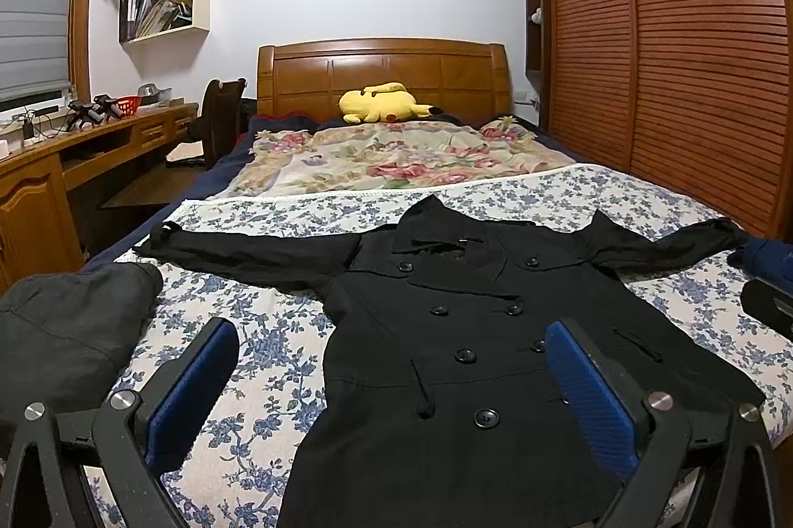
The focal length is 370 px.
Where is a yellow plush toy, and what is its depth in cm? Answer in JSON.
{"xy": [383, 104], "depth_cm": 176.9}
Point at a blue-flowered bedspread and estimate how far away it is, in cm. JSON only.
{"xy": [257, 339], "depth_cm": 42.6}
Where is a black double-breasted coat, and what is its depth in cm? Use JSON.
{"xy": [460, 327], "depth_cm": 44.3}
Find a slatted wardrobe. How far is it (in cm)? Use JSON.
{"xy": [670, 27], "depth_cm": 79.5}
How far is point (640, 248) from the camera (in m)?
0.546
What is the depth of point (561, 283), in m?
0.532
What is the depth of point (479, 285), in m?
0.535
